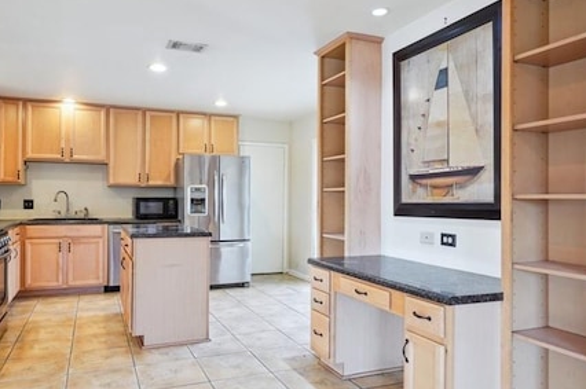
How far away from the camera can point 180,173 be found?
5.60 meters

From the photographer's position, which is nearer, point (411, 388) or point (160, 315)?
point (411, 388)

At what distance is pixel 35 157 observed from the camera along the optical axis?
17.0 ft

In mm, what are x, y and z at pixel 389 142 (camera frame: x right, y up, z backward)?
(702, 385, -3314)

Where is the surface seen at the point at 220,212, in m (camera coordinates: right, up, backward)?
(-0.97, -0.24, -5.67)

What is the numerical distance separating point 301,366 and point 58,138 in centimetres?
421

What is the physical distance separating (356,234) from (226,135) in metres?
3.44

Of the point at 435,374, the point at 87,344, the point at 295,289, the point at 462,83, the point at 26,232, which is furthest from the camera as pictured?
the point at 295,289

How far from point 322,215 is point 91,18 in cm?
227

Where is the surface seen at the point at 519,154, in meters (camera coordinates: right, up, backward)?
(1.05, 0.19, -2.15)

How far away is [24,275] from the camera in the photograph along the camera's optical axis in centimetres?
483

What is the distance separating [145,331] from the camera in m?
3.39

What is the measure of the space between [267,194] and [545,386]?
4.93 metres

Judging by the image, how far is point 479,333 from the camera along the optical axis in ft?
6.86

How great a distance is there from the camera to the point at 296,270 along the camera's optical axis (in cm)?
670

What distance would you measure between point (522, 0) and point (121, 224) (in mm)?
4659

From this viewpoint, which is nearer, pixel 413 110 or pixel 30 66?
pixel 413 110

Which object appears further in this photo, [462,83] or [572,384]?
[462,83]

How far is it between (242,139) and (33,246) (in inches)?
126

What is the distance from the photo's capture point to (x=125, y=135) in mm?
5643

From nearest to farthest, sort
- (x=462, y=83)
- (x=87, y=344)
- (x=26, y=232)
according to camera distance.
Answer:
(x=462, y=83) → (x=87, y=344) → (x=26, y=232)

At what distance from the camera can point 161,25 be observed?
10.0ft

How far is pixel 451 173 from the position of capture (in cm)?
277
